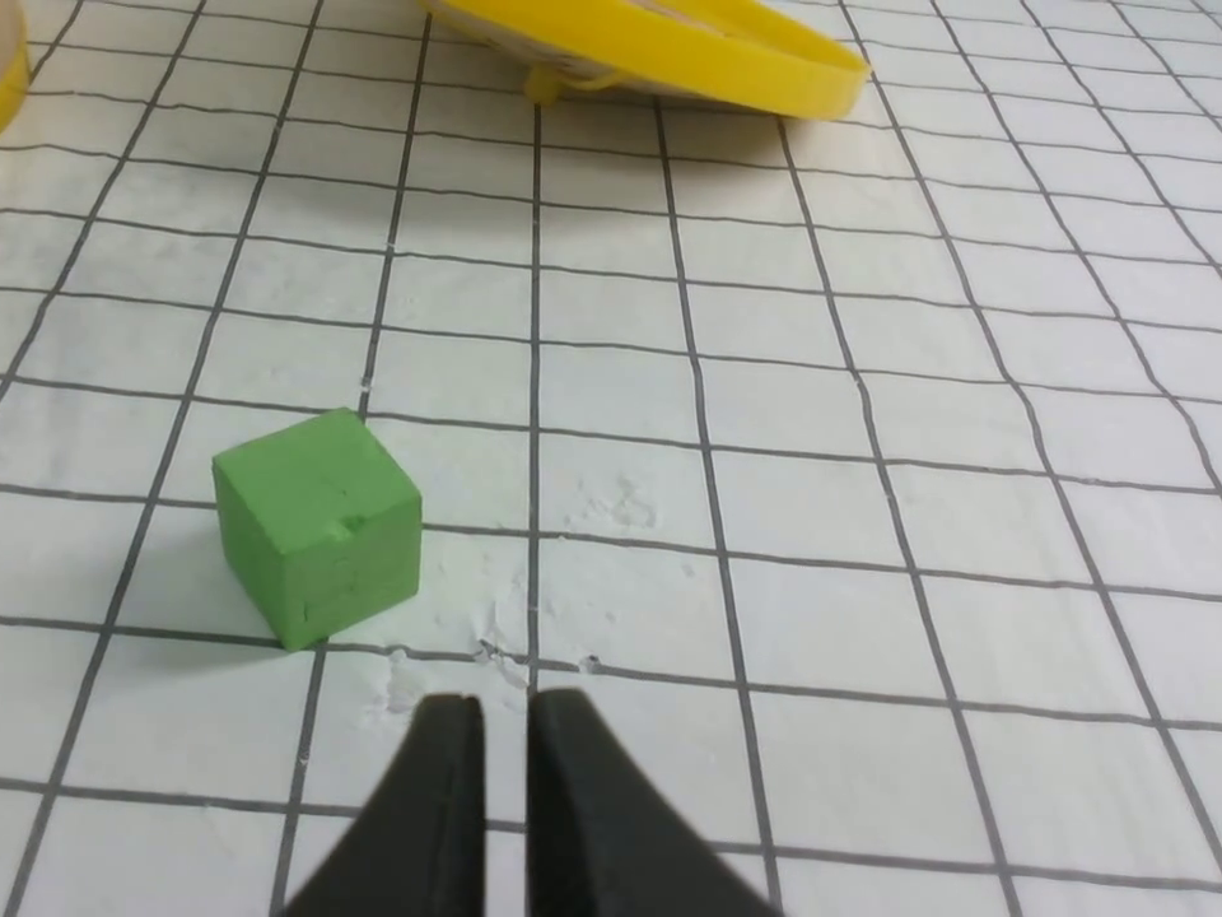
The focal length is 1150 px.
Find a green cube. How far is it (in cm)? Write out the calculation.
Position in the image: (315, 492)
Edges: (278, 432), (366, 616)
Size in the image = √((366 - 278)² + (616 - 432)²) = 204 px
Actual size ≈ 4.6 cm
Distance = focal length · actual size / size in the image = 1150 · 4.6 / 204 = 25.9 cm
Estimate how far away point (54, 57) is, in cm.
45.1
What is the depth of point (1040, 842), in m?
0.236
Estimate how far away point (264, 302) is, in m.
0.350
